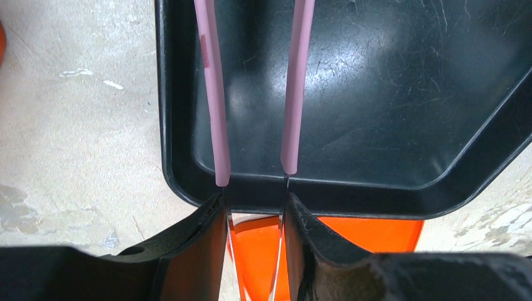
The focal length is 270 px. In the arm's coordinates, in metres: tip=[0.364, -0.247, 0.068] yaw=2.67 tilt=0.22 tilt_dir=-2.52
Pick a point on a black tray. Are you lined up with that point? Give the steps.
Black tray: at (416, 130)
Spot straight below the gripper: (251, 145)
Error right in the image ≈ 0.122 m
Error up in the image ≈ 0.006 m
Image right, in the arm's axes = (cos(yaw), sin(yaw)) = (cos(2.67), sin(2.67)) = (-0.891, 0.454)
Image up, in the arm's axes = (-sin(yaw), cos(yaw)) = (-0.454, -0.891)
Move = error right × image right + error up × image up = 0.122 × (-0.891, 0.454) + 0.006 × (-0.454, -0.891) = (-0.111, 0.050) m
Target = tip + move = (0.364, -0.247) + (-0.111, 0.050) = (0.253, -0.197) m
Length of the move = √((-0.111)² + 0.050²) = 0.122 m
Lined up (within 0.02 m)? 0.122 ≥ 0.02, so no
